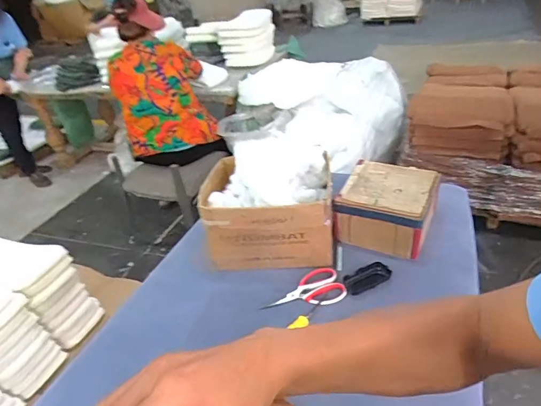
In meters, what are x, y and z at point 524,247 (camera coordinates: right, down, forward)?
(1.220, 0.212, 1.899)

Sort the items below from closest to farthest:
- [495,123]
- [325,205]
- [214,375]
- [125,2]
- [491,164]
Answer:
1. [214,375]
2. [325,205]
3. [495,123]
4. [491,164]
5. [125,2]

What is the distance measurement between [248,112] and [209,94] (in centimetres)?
29.2

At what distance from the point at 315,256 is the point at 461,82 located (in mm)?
1663

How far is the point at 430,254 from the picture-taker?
0.946 m

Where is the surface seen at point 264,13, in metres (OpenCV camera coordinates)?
(-0.040, -1.249, 2.595)

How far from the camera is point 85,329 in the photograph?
1.693 m

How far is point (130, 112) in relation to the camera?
213.7 centimetres

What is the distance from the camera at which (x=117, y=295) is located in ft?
6.075

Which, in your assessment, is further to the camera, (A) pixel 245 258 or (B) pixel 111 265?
(B) pixel 111 265

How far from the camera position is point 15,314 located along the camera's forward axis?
55.32 inches

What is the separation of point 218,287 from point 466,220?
2.180 feet

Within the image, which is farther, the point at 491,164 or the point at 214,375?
the point at 491,164

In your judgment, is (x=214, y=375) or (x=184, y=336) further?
(x=184, y=336)

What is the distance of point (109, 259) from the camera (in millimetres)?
2377

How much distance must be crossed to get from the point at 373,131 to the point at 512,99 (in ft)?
2.033

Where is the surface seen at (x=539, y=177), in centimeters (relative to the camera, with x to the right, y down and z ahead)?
(120.6, -11.4, 176.8)

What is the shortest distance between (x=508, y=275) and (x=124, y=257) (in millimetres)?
2085

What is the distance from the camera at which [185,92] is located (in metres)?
2.199

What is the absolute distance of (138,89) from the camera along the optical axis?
2.102 metres

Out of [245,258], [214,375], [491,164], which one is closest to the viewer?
[214,375]

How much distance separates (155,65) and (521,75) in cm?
190.3

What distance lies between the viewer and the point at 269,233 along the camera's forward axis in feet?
2.963
